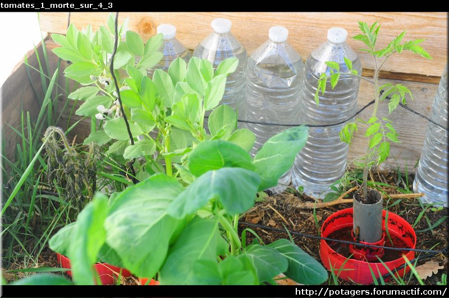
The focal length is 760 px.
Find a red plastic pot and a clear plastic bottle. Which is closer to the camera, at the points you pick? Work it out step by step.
Red plastic pot: pixel (363, 266), depth: about 116.1 cm
Clear plastic bottle: pixel (329, 111), depth: about 137.5 cm
Compare the depths: 116.1 < 137.5
Answer: red plastic pot
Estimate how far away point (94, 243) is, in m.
0.868
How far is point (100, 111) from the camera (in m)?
1.183
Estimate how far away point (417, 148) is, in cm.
141.7
